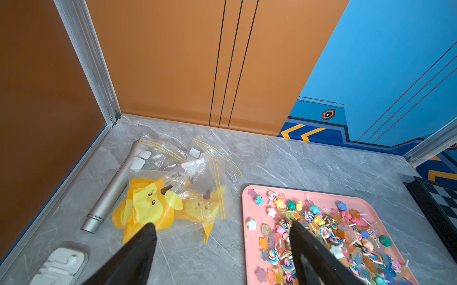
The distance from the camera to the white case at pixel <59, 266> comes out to twenty-seven centimetres.
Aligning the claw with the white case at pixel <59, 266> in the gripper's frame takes twenty-seven centimetres to the left and twenty-one centimetres down.
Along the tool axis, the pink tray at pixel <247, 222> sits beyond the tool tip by eighteen centimetres.
